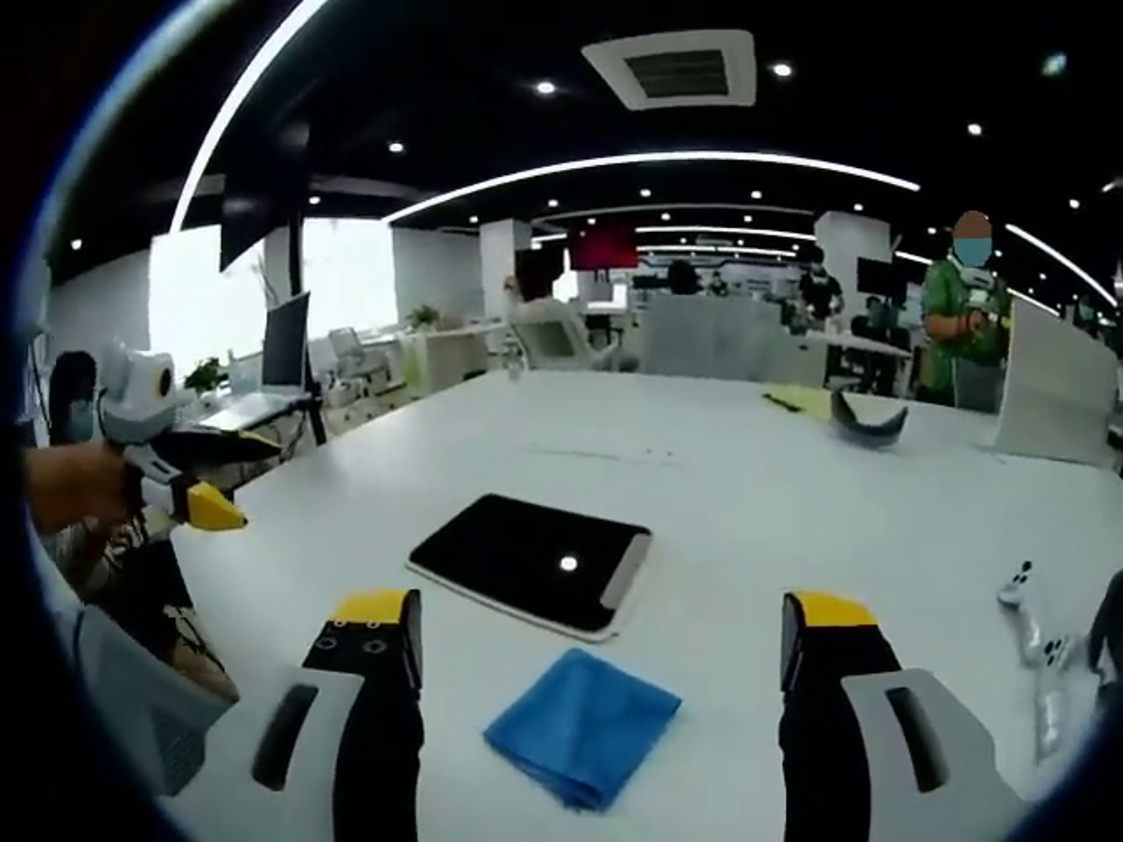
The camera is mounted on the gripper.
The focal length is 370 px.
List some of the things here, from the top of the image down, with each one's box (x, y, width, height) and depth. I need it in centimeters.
silver laptop: [200, 293, 109, 139], 69.9 cm
white office chair: [640, 295, 143, 86], 109.7 cm
green potted plant: [405, 305, 35, 27], 393.4 cm
white office chair: [328, 328, 62, 63], 356.4 cm
white office chair: [309, 337, 30, 42], 391.2 cm
yellow paper: [765, 384, 67, 37], 80.2 cm
black tablet: [409, 495, 242, 145], 33.3 cm
blue cloth: [484, 649, 197, 161], 17.3 cm

